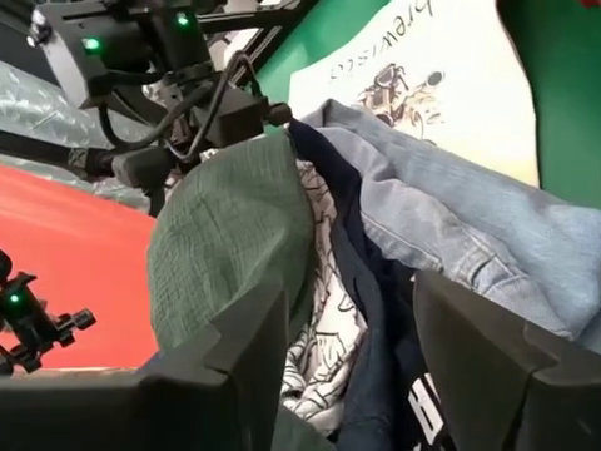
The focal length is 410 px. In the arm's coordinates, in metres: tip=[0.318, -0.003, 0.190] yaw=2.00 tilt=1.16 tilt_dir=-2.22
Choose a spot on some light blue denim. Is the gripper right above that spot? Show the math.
Light blue denim: at (562, 238)
Spot straight below the gripper: (585, 395)
Offset right in the picture ≈ 0.030 m (measured in the arm's xy plane; from this camera angle, the point appears left of the landing spot)
Offset up in the picture ≈ 0.056 m
Picture right, in the arm's axes = (cos(yaw), sin(yaw)) = (cos(2.00), sin(2.00)) = (-0.416, 0.909)
Picture up, in the arm's axes = (-sin(yaw), cos(yaw)) = (-0.909, -0.416)
Move = offset right · picture right + offset up · picture up = 0.030 · (-0.416, 0.909) + 0.056 · (-0.909, -0.416) = (-0.063, 0.004) m
Target = tip + move = (0.318, -0.003) + (-0.063, 0.004) = (0.255, 0.001) m
Length of the move = √((-0.063)² + 0.004²) = 0.063 m
Lined up (within 0.02 m)? 0.063 ≥ 0.02, so no
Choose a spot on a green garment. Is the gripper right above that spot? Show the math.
Green garment: at (231, 242)
Spot straight below the gripper: (585, 395)
Offset right in the picture ≈ -0.150 m
Offset up in the picture ≈ 0.104 m
Picture right, in the arm's axes = (cos(yaw), sin(yaw)) = (cos(2.00), sin(2.00)) = (-0.416, 0.909)
Picture up, in the arm's axes = (-sin(yaw), cos(yaw)) = (-0.909, -0.416)
Move = offset right · picture right + offset up · picture up = -0.150 · (-0.416, 0.909) + 0.104 · (-0.909, -0.416) = (-0.032, -0.180) m
Target = tip + move = (0.318, -0.003) + (-0.032, -0.180) = (0.286, -0.183) m
Length of the move = √((-0.032)² + (-0.180)²) = 0.183 m
Lined up (within 0.02 m)? 0.183 ≥ 0.02, so no
